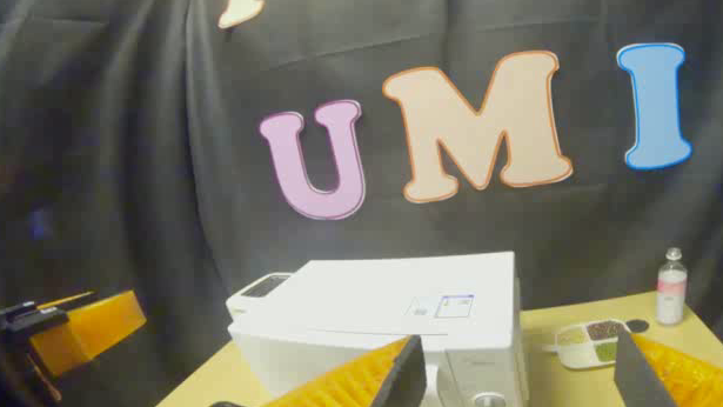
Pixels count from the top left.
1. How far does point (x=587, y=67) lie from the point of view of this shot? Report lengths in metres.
around 0.611m
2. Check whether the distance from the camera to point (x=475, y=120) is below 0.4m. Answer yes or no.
no
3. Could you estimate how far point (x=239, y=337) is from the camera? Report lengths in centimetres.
around 53.6cm
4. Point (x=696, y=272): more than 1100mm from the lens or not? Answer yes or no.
no
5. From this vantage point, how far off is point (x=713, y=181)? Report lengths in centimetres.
around 54.6cm
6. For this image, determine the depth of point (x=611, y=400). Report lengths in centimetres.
around 43.3cm
